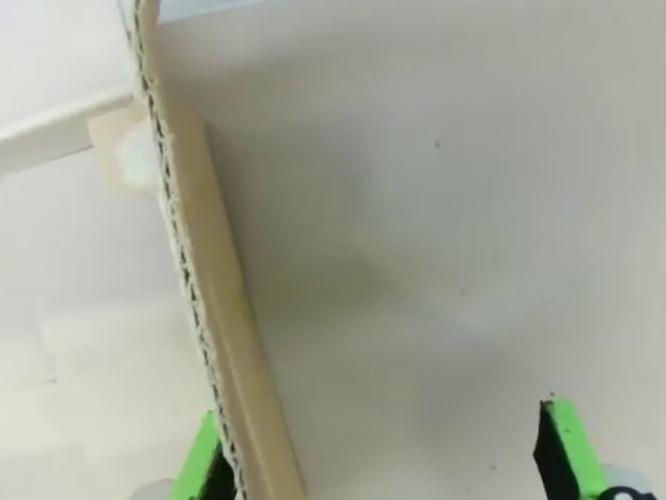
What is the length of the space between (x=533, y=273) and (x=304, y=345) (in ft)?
0.428

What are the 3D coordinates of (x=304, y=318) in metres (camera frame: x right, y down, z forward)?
(-0.015, 0.037, 0.299)

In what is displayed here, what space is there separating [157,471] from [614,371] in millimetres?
286

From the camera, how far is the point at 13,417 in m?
0.325

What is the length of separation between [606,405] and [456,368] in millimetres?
98

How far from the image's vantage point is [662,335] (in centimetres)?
28.9

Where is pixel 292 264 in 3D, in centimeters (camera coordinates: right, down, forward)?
(-2.2, 0.8, 29.5)

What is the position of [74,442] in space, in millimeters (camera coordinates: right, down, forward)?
(-169, 123, 324)

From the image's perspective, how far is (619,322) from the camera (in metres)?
0.290

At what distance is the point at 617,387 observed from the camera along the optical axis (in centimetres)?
29.5

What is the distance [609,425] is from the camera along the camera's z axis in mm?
299

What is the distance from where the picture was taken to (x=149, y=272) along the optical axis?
0.995 feet

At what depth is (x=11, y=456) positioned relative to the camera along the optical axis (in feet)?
1.081

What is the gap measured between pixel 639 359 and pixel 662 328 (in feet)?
0.076

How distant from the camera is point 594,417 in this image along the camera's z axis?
0.298m

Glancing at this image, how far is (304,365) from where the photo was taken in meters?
0.304

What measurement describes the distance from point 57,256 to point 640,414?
0.365 m

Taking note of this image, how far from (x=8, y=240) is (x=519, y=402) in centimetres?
32.1
